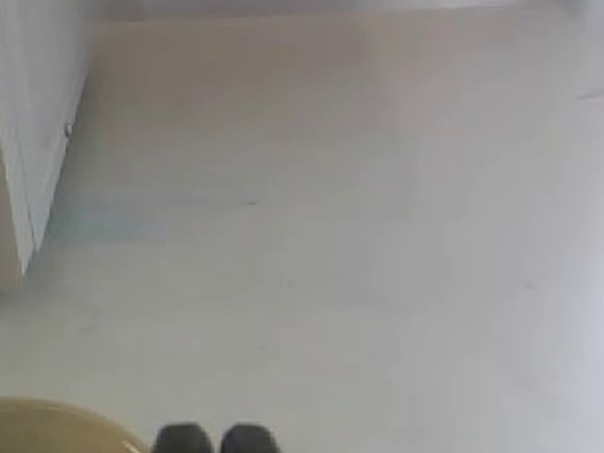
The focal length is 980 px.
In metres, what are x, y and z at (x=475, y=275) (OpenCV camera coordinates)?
(0.081, 0.023, 0.472)

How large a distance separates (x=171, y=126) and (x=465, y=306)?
23.5 centimetres

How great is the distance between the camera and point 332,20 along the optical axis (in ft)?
2.541

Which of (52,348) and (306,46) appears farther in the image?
(306,46)

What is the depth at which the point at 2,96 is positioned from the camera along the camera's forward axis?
1.264 feet

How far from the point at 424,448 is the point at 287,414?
53 millimetres

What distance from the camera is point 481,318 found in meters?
0.441

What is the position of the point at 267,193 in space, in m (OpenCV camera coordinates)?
(-0.019, -0.018, 0.531)

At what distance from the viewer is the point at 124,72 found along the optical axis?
2.195ft

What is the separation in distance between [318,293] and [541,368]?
3.99 inches

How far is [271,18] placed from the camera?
774 mm

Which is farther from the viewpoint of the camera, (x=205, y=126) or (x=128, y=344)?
(x=205, y=126)

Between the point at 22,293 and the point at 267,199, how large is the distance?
146mm

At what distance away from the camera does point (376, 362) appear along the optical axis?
0.411 m

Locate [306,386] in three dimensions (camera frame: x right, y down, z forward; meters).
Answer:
(0.002, 0.064, 0.394)

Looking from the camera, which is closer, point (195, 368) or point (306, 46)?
point (195, 368)

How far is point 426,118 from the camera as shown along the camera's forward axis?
0.623 metres

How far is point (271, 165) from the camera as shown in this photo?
558 mm

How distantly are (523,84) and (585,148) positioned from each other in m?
0.096

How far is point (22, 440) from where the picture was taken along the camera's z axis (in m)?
0.300

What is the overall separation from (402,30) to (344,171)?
0.244m
